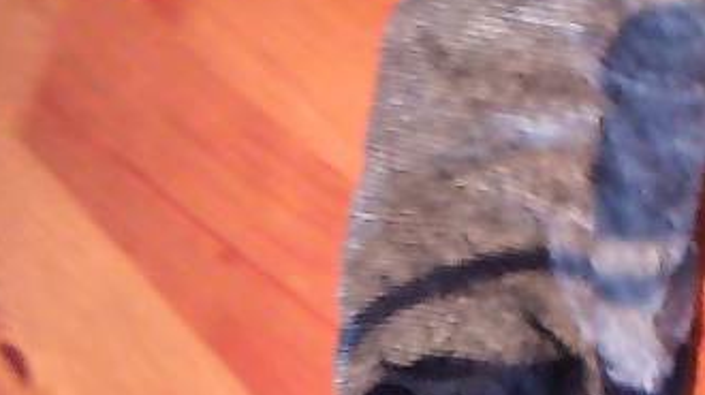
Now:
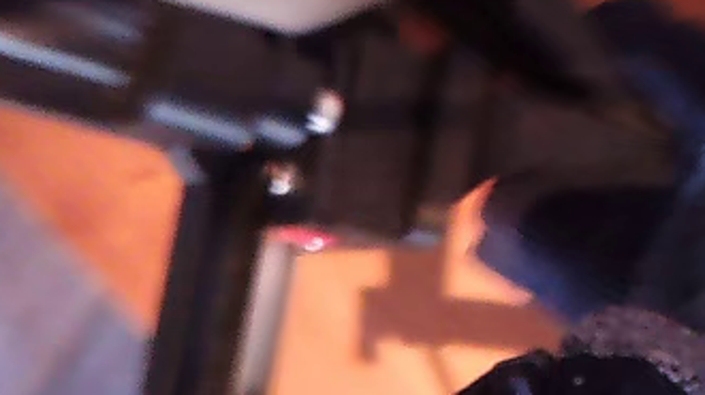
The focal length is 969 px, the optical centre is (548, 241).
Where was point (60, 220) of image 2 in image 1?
out of view
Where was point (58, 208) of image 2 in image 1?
out of view
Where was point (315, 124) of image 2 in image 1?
out of view
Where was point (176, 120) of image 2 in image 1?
out of view
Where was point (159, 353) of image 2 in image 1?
moved
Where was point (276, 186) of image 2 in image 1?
out of view
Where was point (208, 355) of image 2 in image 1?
out of view
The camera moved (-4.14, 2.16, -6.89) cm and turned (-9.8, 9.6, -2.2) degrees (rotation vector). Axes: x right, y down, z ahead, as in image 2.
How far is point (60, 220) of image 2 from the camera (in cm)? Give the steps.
In image 1: out of view, so can't triangulate
Depth ≈ 29.0 cm
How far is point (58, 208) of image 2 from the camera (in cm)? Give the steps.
In image 1: out of view, so can't triangulate
Depth ≈ 29.0 cm
